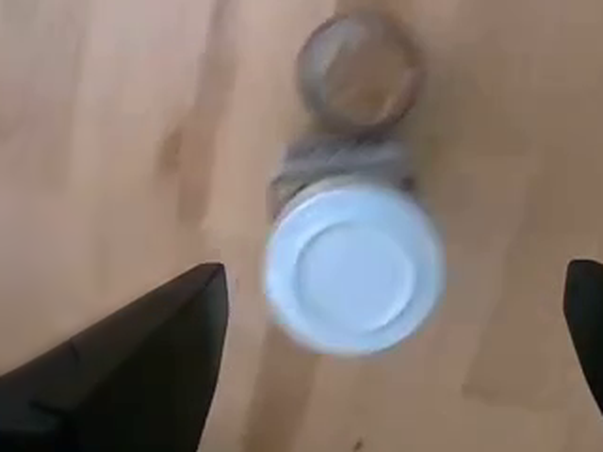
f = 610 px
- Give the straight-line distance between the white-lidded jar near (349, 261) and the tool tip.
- 39 millimeters.
